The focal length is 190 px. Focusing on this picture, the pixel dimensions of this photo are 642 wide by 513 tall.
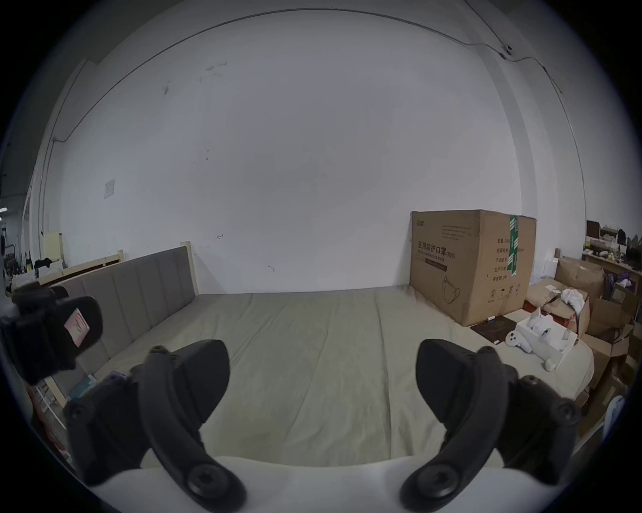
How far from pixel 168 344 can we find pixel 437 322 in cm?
114.6

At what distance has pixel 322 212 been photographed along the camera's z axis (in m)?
1.115

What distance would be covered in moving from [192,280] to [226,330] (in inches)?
24.26

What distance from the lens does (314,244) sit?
45.22 inches

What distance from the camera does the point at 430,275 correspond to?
3.082ft

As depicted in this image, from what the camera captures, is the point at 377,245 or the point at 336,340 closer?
the point at 336,340

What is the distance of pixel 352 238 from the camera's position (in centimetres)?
115.2

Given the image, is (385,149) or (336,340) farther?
(385,149)

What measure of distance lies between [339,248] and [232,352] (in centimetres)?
82.2

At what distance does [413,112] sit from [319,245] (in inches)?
45.54

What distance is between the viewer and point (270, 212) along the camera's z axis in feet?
3.617

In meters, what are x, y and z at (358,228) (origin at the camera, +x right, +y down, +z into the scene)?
(0.234, -0.173, 1.142)

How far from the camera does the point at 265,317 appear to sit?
848 millimetres

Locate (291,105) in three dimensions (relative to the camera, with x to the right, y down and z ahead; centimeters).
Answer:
(-18.8, -97.5, 96.3)

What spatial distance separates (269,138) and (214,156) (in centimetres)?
38.8

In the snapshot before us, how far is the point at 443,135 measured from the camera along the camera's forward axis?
0.995 metres

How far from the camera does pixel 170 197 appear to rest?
104.3 centimetres

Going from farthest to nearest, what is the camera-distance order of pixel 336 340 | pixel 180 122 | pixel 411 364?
1. pixel 180 122
2. pixel 336 340
3. pixel 411 364

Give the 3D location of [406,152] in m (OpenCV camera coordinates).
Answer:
(0.561, -0.685, 1.039)

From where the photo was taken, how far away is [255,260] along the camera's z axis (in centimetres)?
115.4

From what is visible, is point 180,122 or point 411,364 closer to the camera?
point 411,364

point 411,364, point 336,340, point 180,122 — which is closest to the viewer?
point 411,364

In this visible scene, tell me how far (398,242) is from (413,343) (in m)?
0.723
